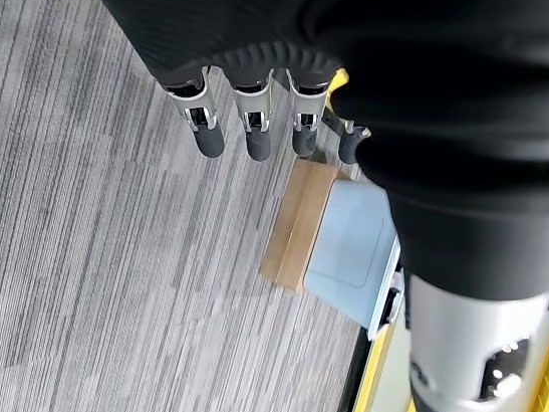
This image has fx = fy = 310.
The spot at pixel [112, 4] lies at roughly 3 inches from the camera.
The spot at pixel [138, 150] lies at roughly 21 inches from the camera.
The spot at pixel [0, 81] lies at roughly 15 inches from the camera.
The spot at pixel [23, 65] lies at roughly 16 inches from the camera.
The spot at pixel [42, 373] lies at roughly 20 inches from the camera.
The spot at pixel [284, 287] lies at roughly 37 inches from the camera.
